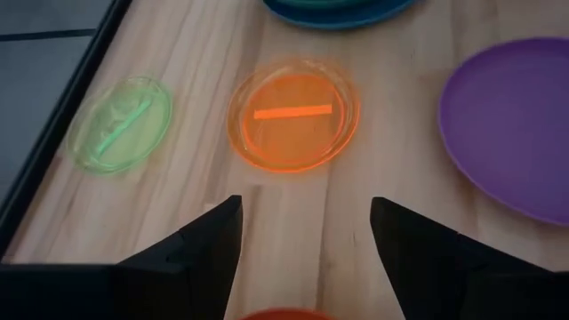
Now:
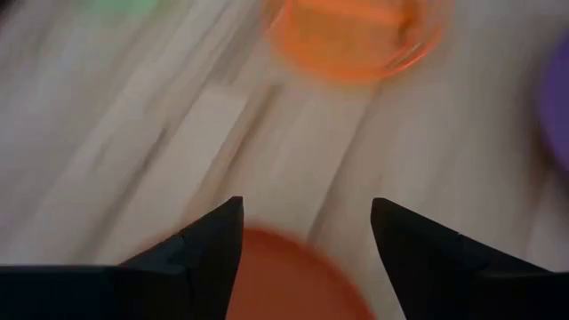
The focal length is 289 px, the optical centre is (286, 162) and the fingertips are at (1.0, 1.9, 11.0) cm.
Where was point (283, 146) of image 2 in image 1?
[275, 235]
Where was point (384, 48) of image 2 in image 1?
[326, 134]
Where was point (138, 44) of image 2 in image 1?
[143, 191]
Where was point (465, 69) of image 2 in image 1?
[389, 130]
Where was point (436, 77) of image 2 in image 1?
[371, 144]
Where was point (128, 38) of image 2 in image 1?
[135, 189]
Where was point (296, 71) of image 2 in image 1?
[267, 171]
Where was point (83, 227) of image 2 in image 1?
out of view
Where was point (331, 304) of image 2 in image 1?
out of view
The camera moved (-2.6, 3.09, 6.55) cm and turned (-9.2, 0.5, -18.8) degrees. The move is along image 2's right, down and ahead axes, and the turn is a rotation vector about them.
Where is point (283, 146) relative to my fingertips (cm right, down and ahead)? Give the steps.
Match in image 1: (275, 235)
Lens distortion: small
With the camera's turn undone = (275, 235) rotated by (9.2, -0.5, 18.8) degrees = (258, 180)
Disparity in y = 180 − 146 = 34 px
Pixels from centre = 180 − 162 = 18 px
Depth = (focal length × move down − pixels from centre × move ahead) / disparity = (289 × 3.09 − 18 × 6.55) / 34 = (893.01 − 117.9) / 34 = 775.11 / 34 = 22.8 cm
Right of the camera = (x − centre x) × depth / focal length = (283 − 286) × 22.8 / 289 = -0.2 cm
Down from the camera = (y − centre y) × depth / focal length = (146 − 162) × 22.8 / 289 = -1.3 cm
Offset = (right, down, depth) − fingertips = (-0.2, -1.3, 22.8) − (1.0, 1.9, 11.0) = (-1.2, -3.2, 11.8) cm
Between the fingers? no
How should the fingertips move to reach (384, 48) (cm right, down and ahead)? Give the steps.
Match in image 1: (326, 134)
Lens distortion: small
With the camera's turn undone = (326, 134) rotated by (9.2, -0.5, 18.8) degrees = (339, 101)
Disparity in y = 101 − 48 = 53 px
Pixels from centre = 101 − 162 = -61 px
Depth = (focal length × move down − pixels from centre × move ahead) / disparity = (289 × 3.09 − (-61) × 6.55) / 53 = (893.01 − (-399.55)) / 53 = 1292.56 / 53 = 24.4 cm
Right of the camera = (x − centre x) × depth / focal length = (384 − 286) × 24.4 / 289 = 8.3 cm
Down from the camera = (y − centre y) × depth / focal length = (48 − 162) × 24.4 / 289 = -9.6 cm
Offset = (right, down, depth) − fingertips = (8.3, -9.6, 24.4) − (1.0, 1.9, 11.0) = (7.3, -11.5, 13.4) cm
Between the fingers? no
